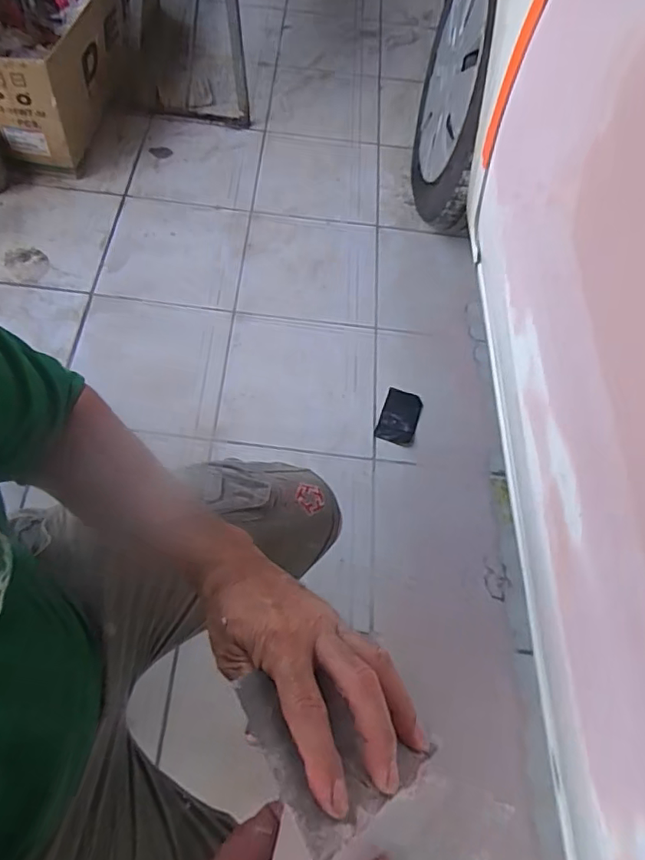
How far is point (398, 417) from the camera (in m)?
1.053
